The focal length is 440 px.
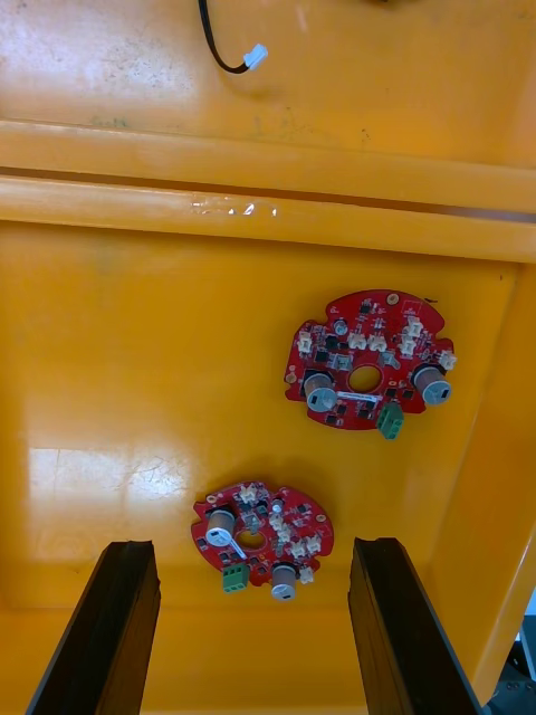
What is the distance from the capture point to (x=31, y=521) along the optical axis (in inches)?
11.02

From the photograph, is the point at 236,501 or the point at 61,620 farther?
the point at 61,620

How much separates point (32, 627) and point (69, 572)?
45 millimetres

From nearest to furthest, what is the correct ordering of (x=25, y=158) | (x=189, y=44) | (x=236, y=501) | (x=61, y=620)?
(x=25, y=158) < (x=189, y=44) < (x=236, y=501) < (x=61, y=620)

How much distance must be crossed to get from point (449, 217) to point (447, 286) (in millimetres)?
85

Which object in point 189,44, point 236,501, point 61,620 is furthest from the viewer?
point 61,620

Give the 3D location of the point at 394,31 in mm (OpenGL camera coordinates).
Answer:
(62, 143, -197)

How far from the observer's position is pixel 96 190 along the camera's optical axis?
152 mm

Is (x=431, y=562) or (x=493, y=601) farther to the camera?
(x=431, y=562)

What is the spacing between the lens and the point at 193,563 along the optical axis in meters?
0.30

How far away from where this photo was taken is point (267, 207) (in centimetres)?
15.8

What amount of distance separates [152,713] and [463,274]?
1.053ft

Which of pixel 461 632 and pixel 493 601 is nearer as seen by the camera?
pixel 493 601

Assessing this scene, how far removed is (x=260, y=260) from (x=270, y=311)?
28mm

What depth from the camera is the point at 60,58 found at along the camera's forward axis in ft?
0.63

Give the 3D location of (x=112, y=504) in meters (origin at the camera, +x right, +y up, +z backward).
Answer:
(-0.093, -0.101, -0.279)

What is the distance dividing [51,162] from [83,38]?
8.3cm

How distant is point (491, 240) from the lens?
0.552ft

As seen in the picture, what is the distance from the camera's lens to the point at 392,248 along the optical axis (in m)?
0.17

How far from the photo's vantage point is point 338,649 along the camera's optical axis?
30.4 centimetres

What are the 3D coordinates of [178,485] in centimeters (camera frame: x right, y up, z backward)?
(-5.0, -8.7, -27.6)

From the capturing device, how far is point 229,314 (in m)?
0.24

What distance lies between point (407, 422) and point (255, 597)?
0.556 feet
